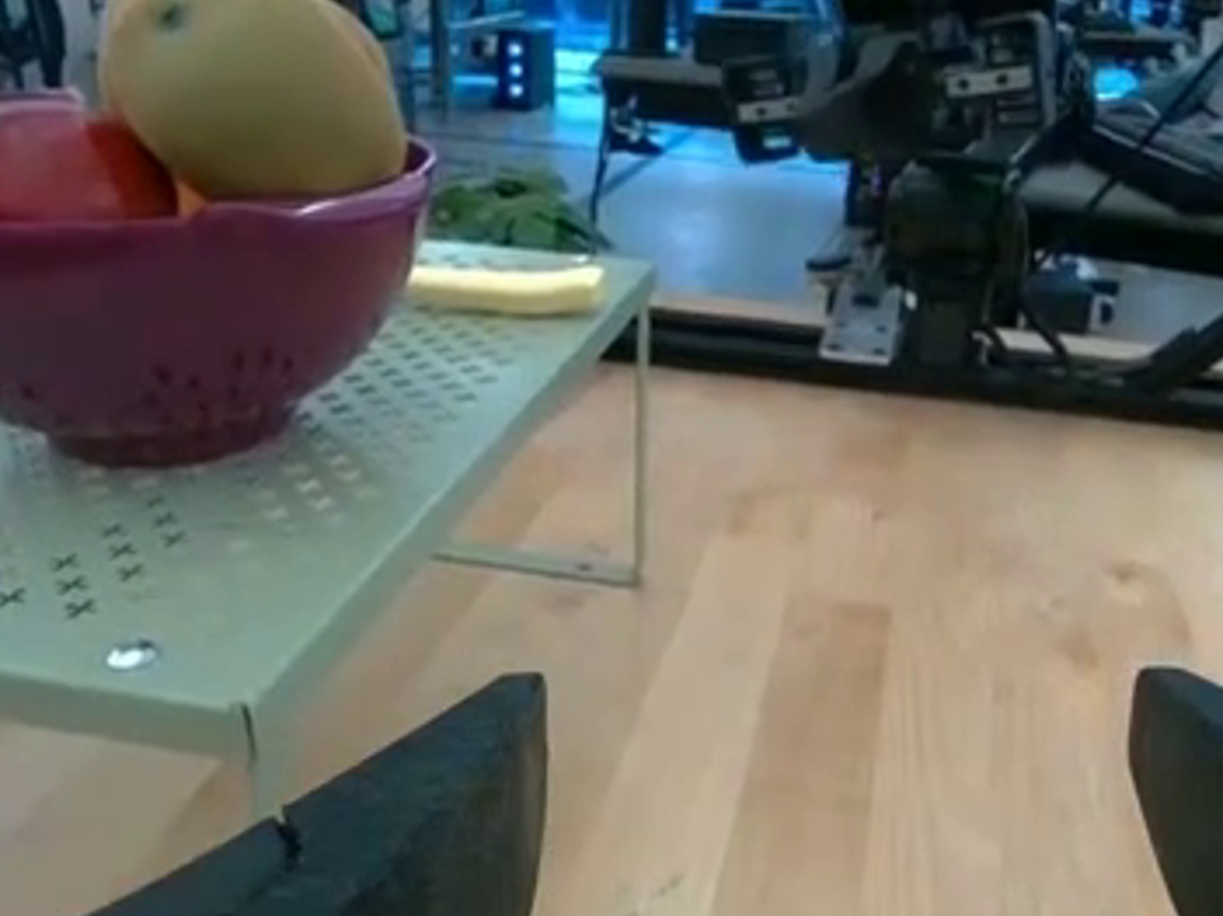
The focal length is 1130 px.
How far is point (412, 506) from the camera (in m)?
0.27
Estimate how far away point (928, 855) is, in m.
0.39
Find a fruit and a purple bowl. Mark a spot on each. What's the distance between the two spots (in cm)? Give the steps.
Fruit: at (245, 81), depth ~ 22.5 cm
Purple bowl: at (144, 332), depth ~ 23.3 cm
Gap across the image ~ 5.5 cm
Depth gap = 23.3 - 22.5 = 0.8 cm
Straight-line distance = sqrt(gap across the image**2 + depth gap**2) = sqrt(5.5**2 + 0.8**2) = 5.6 cm
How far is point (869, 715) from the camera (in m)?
0.46
